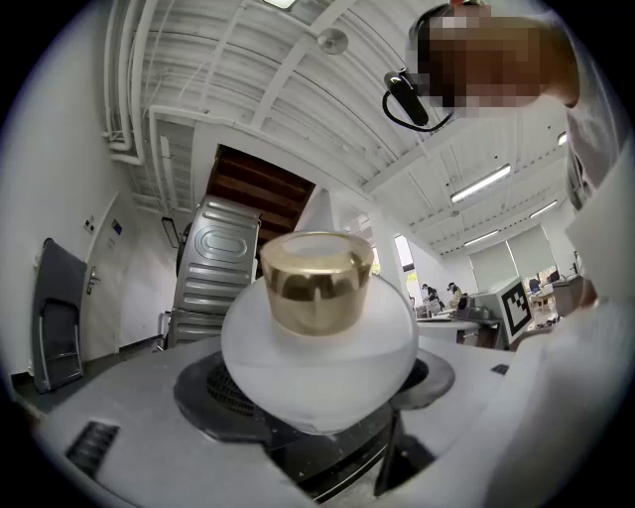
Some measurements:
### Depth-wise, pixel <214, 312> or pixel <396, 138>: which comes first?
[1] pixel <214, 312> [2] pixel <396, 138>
[1] pixel <214, 312>

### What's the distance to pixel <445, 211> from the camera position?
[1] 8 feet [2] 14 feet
[1] 8 feet

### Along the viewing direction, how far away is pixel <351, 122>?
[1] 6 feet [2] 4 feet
[2] 4 feet

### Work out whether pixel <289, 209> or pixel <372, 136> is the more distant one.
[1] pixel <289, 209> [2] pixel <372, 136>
[1] pixel <289, 209>

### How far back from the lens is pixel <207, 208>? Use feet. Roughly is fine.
3 feet.

